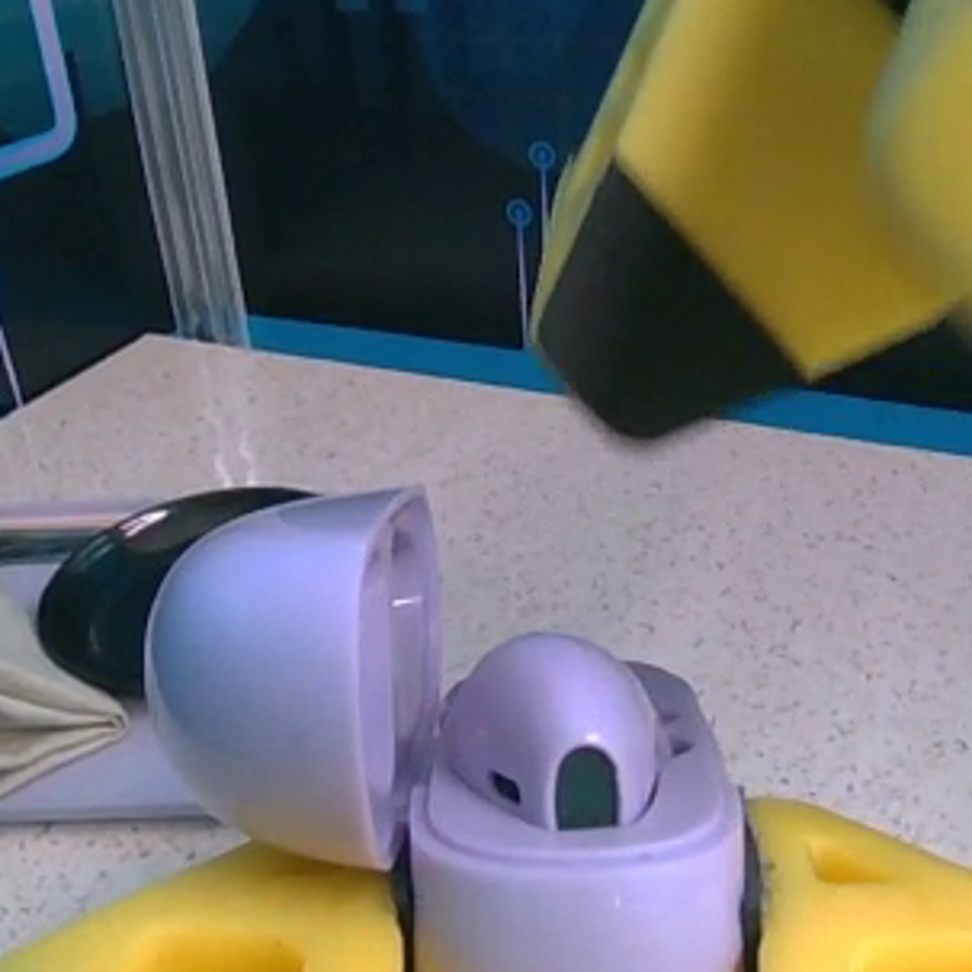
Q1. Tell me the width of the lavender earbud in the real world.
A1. approximately 13 mm

